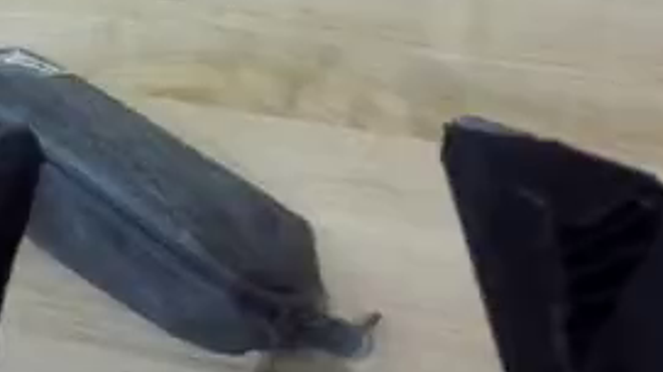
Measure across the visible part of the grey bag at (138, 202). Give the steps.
Physical size ~ 8.0 cm
Edges: (90, 279), (178, 141)
Size in the image = sqrt((178 - 90)**2 + (279 - 141)**2) = 164 px
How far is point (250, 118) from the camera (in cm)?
48.7
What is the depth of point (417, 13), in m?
0.49
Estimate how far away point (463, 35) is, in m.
0.48
